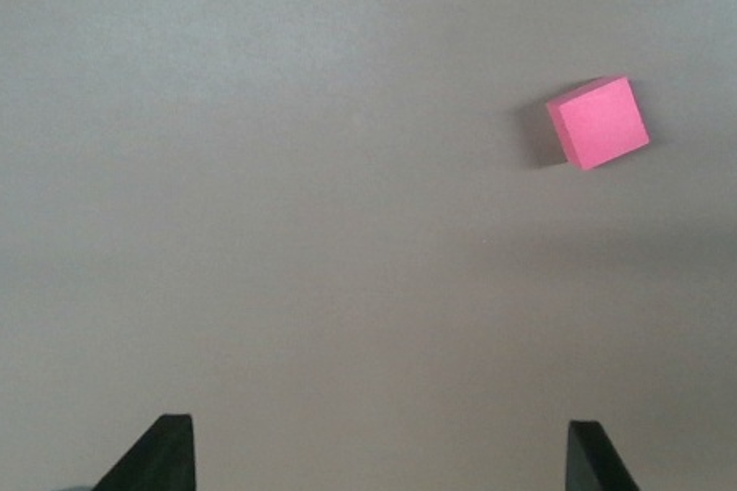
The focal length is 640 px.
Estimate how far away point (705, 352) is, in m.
0.62
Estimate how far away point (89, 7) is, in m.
0.57
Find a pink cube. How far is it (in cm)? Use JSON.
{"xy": [596, 118], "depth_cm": 51.9}
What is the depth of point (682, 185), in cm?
58.9
